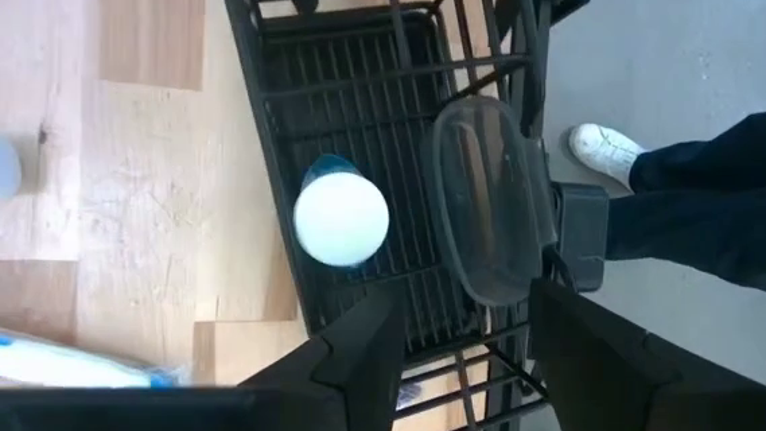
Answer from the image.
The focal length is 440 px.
Quick check: width of the white cap at pixel [339, 209] in m? Answer in JSON. Answer: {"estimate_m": 0.02}
